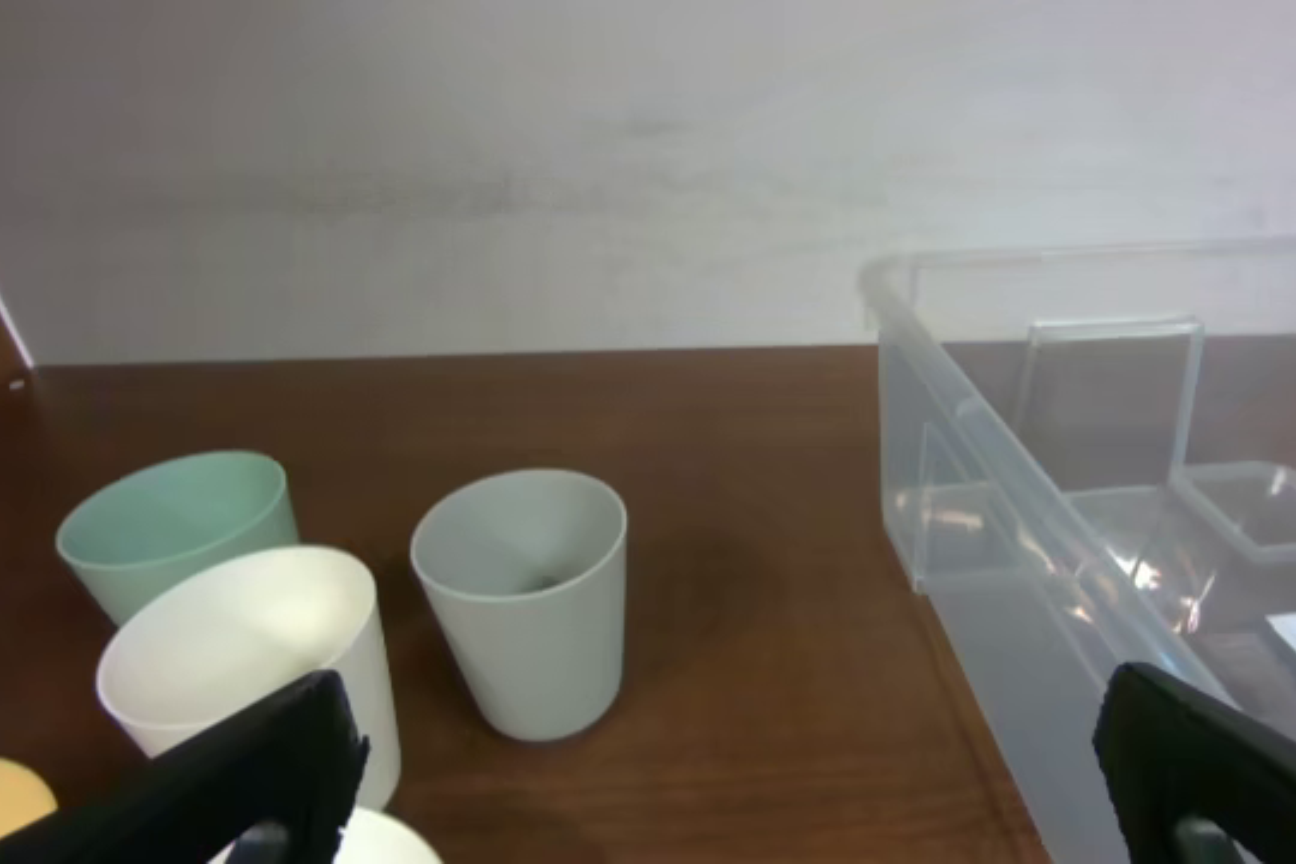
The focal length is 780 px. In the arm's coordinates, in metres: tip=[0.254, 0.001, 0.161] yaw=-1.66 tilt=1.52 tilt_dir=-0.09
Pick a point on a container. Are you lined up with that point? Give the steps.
Container: pixel (1191, 421)
Where the gripper would land if lowered straight down: below the picture
Error right in the picture: about 0.247 m
Error up in the picture: about 0.305 m
Picture right, in the arm's axes = (cos(yaw), sin(yaw)) = (cos(-1.66), sin(-1.66)) = (-0.089, -0.996)
Picture up, in the arm's axes = (-sin(yaw), cos(yaw)) = (0.996, -0.089)
Move = error right * picture right + error up * picture up = 0.247 * (-0.089, -0.996) + 0.305 * (0.996, -0.089) = (0.282, -0.273) m
Target = tip + move = (0.254, 0.001) + (0.282, -0.273) = (0.536, -0.272) m
Distance to move = sqrt(0.282^2 + (-0.273)^2) = 0.392 m
Lined up (within 0.02 m)? 0.392 >= 0.02, so no
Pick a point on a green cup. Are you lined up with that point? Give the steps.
Green cup: pixel (188, 514)
Where the gripper would land if lowered straight down: below the picture
Error right in the picture: about -0.235 m
Error up in the picture: about 0.207 m
Picture right, in the arm's axes = (cos(yaw), sin(yaw)) = (cos(-1.66), sin(-1.66)) = (-0.089, -0.996)
Picture up, in the arm's axes = (-sin(yaw), cos(yaw)) = (0.996, -0.089)
Move = error right * picture right + error up * picture up = -0.235 * (-0.089, -0.996) + 0.207 * (0.996, -0.089) = (0.227, 0.216) m
Target = tip + move = (0.254, 0.001) + (0.227, 0.216) = (0.481, 0.217) m
Distance to move = sqrt(0.227^2 + 0.216^2) = 0.313 m
Lined up (within 0.02 m)? 0.313 >= 0.02, so no
